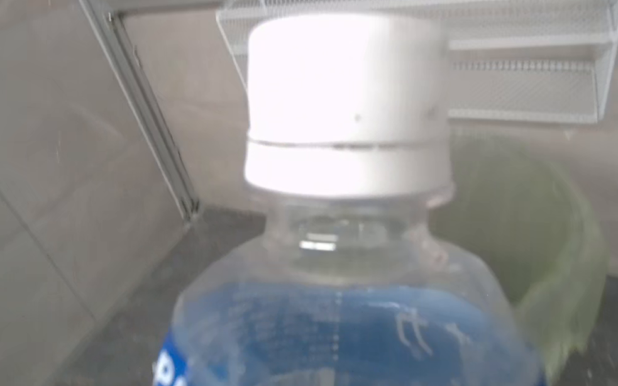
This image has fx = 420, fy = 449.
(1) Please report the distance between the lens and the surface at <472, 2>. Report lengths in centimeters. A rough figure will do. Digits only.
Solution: 39
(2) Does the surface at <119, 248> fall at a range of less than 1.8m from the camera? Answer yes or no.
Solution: yes
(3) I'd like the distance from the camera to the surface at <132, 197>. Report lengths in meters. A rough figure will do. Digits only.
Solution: 0.88
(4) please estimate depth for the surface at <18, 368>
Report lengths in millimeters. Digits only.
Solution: 732
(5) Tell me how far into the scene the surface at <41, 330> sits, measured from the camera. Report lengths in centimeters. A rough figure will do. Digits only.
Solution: 76
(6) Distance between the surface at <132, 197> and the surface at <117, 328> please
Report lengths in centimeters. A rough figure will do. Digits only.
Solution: 24
